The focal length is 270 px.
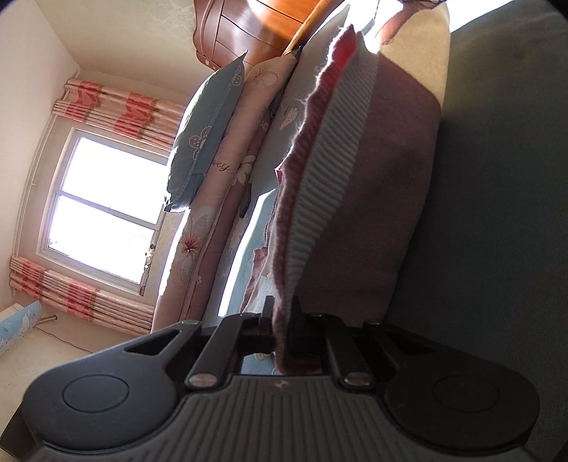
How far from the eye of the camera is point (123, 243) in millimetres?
2410

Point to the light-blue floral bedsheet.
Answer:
(256, 178)

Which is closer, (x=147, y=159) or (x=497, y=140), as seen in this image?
(x=497, y=140)

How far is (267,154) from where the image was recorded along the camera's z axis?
83.9 centimetres

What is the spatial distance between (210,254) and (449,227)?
938mm

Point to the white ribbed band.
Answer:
[330,185]

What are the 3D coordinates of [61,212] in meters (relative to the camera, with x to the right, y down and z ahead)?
(-2.355, -0.298, 2.100)

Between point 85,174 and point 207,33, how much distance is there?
196.6cm

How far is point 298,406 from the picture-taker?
2.02 inches

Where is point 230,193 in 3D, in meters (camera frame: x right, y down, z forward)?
(-0.197, -0.183, 1.002)

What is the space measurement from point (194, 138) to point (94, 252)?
7.310 ft

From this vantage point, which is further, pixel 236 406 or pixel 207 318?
pixel 207 318

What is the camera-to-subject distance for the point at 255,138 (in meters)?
1.007

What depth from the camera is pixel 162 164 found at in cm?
241.2

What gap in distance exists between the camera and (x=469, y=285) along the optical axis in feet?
0.438

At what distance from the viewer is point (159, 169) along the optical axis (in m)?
2.430

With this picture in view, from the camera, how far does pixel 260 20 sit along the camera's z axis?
34.93 inches

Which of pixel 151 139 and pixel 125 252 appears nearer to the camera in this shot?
pixel 151 139

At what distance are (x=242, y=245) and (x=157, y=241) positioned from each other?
79.16 inches
